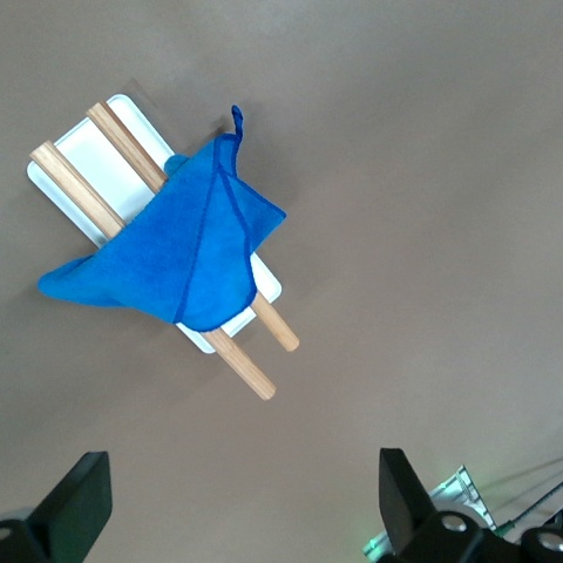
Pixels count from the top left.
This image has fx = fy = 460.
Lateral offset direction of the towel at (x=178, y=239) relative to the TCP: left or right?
Left
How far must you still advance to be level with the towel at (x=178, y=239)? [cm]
Around 13.4 cm
